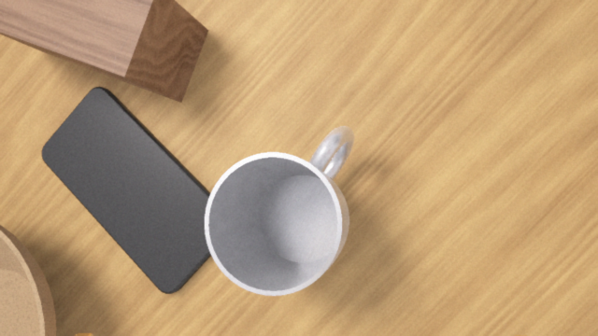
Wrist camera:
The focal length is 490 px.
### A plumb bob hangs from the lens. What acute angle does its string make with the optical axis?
13°

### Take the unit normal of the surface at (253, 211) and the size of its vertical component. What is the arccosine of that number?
83°

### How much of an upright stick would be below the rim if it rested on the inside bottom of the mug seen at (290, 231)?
7.7 cm

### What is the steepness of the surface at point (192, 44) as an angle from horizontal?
90°

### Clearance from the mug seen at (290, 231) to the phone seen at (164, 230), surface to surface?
1.7 cm

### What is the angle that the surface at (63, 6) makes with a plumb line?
90°

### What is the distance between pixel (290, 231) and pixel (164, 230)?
9.0 cm

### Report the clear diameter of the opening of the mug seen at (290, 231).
6.9 cm

